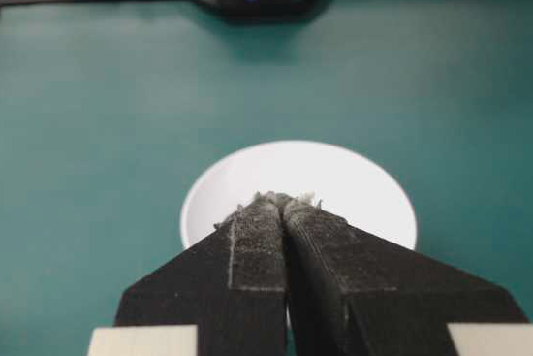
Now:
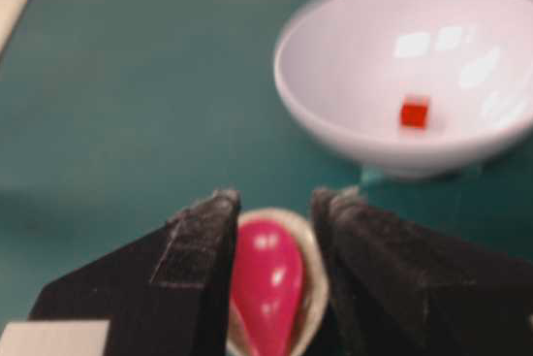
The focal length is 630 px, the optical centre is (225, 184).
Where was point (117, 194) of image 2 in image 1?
[33, 310]
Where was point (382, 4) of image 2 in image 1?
[269, 159]
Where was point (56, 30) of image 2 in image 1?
out of view
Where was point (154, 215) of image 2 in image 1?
[66, 333]
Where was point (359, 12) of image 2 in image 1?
[250, 164]
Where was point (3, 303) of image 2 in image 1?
out of view
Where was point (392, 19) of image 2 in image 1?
[278, 171]
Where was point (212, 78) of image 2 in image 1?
[124, 198]
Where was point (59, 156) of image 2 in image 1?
out of view
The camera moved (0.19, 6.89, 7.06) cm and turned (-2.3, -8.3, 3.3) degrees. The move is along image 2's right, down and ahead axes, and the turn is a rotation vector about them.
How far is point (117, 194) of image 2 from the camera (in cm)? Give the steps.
In image 1: (33, 310)
Lens distortion: small
With the camera's turn undone = (33, 310) rotated by (2.3, 8.3, -3.3) degrees = (137, 288)
Shift in y = 288 - 194 = 94 px
Pixels from centre = 288 - 184 = 104 px
Depth = (focal length * move down - pixels from centre * move ahead) / shift = (630 * 6.89 - 104 * 7.06) / 94 = (4340.7 - 734.24) / 94 = 3606.46 / 94 = 38.4 cm
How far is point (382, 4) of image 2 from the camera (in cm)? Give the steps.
In image 1: (269, 159)
Lens distortion: small
With the camera's turn undone = (269, 159) rotated by (2.3, 8.3, -3.3) degrees = (360, 128)
Shift in y = 128 - 4 = 124 px
Pixels from centre = 128 - 184 = -56 px
Depth = (focal length * move down - pixels from centre * move ahead) / shift = (630 * 6.89 - (-56) * 7.06) / 124 = (4340.7 - (-395.36)) / 124 = 4736.06 / 124 = 38.2 cm
